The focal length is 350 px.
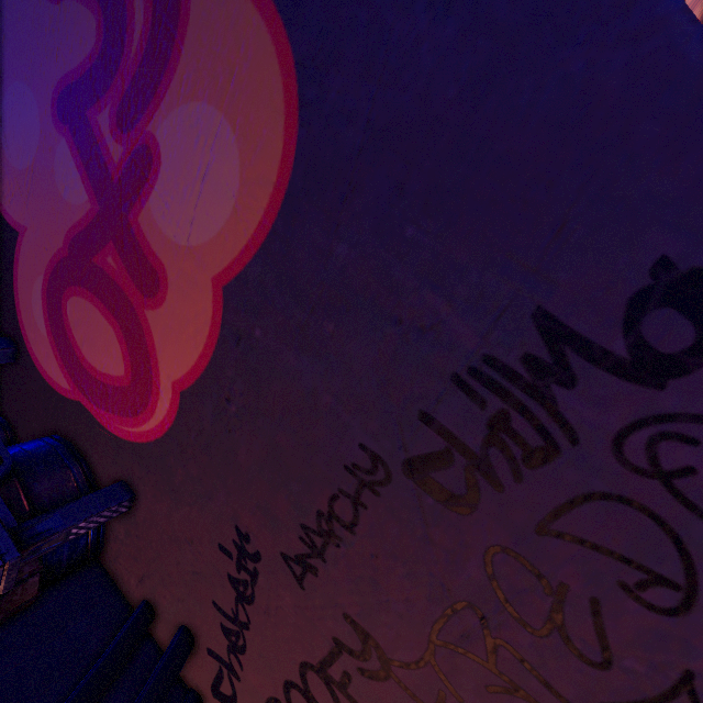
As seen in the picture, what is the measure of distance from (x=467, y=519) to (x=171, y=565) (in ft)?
8.29

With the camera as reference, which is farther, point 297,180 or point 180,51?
point 180,51

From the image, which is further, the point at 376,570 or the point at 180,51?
the point at 180,51

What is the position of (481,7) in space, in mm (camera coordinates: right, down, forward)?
(537, -1421, 1450)

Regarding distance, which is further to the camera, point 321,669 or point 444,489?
point 321,669

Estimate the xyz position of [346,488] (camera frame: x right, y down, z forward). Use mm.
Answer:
(-28, 788, 2025)

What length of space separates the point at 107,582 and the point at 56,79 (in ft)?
14.4

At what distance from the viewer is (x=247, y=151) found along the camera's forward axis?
2062 mm

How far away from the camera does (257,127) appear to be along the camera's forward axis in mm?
2012

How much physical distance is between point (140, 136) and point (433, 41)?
206cm

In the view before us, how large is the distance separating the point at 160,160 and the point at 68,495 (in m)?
2.90

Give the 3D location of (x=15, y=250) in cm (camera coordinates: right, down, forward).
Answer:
(-329, -99, 345)

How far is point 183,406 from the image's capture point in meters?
2.59

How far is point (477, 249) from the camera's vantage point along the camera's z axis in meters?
1.57

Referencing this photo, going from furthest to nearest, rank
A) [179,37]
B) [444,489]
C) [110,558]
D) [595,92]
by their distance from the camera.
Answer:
[110,558]
[179,37]
[444,489]
[595,92]

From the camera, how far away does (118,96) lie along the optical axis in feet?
8.25

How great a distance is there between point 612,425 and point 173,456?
2798mm

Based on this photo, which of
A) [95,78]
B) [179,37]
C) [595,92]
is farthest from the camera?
[95,78]

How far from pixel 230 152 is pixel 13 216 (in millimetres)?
2823

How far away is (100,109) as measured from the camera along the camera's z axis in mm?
2619

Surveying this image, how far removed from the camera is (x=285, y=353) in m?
2.11

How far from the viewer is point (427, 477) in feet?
5.89

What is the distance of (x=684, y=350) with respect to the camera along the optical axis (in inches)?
50.8
